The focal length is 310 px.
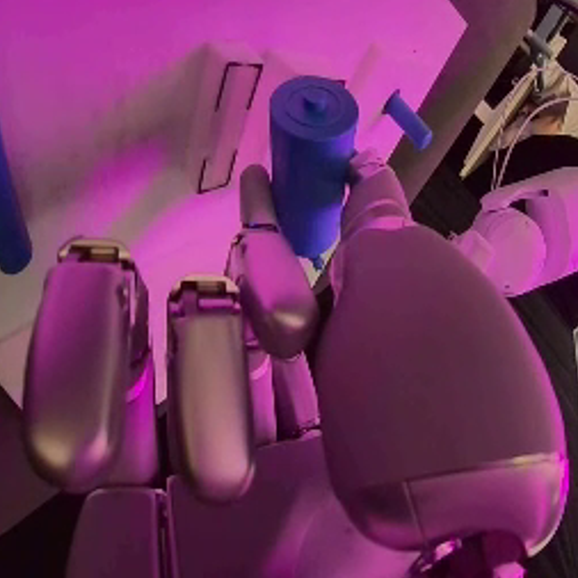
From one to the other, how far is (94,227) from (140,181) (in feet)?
0.085

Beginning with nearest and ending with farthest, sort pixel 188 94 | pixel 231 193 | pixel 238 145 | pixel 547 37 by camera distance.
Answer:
pixel 188 94 < pixel 238 145 < pixel 231 193 < pixel 547 37

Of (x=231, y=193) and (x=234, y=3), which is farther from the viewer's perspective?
(x=231, y=193)

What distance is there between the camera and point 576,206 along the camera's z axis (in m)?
0.263

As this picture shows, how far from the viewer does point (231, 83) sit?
0.106 meters

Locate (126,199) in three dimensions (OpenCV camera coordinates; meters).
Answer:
(-0.073, -0.030, 0.125)

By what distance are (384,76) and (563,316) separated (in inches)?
130.97

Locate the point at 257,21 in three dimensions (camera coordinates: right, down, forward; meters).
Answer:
(-0.015, -0.085, 0.105)

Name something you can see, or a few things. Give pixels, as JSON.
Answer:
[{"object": "blue peg", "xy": [311, 156]}]

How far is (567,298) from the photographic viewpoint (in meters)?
2.202

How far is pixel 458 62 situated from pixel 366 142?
0.590 ft

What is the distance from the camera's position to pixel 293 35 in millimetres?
121

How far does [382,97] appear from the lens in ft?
0.684

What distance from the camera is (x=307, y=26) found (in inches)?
4.80

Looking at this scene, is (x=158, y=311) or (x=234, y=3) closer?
(x=234, y=3)

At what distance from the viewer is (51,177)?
0.090 metres

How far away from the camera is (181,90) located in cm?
10.6

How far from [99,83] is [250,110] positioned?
6.2 centimetres
